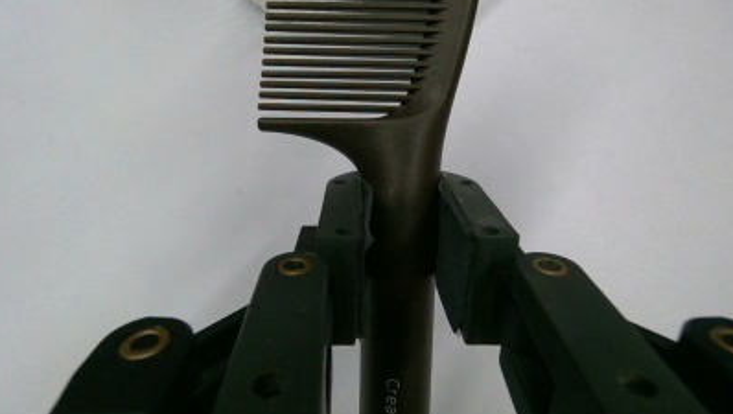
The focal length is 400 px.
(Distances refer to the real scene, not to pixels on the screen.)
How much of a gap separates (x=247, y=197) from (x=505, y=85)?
0.471 ft

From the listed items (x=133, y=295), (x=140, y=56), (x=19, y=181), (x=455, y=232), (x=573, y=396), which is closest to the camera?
(x=573, y=396)

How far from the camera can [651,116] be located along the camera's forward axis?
0.200 metres

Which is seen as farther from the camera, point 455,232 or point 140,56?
point 140,56

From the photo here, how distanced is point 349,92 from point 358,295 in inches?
1.91

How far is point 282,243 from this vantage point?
18.0cm

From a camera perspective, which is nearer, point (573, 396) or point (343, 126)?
point (573, 396)

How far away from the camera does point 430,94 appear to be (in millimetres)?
97

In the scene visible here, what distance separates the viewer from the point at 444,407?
0.506 feet

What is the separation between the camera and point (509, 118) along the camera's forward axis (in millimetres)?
201

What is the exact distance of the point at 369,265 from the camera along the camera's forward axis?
3.91 inches

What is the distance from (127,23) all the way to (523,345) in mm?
264

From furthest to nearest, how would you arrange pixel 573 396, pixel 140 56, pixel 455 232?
pixel 140 56, pixel 455 232, pixel 573 396

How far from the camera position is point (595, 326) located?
5.8 centimetres

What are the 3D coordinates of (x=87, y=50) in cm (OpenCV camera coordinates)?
(-15.5, -8.7, 22.3)

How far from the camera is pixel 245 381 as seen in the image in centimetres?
5.1

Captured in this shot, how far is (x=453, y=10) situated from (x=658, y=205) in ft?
0.497

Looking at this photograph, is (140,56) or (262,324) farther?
(140,56)

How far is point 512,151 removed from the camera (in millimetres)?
195

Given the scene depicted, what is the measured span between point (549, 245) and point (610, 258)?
0.088ft

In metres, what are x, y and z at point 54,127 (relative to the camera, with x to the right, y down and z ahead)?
(-0.159, -0.040, 0.204)

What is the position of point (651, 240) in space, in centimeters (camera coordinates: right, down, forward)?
(12.8, 1.5, 17.7)
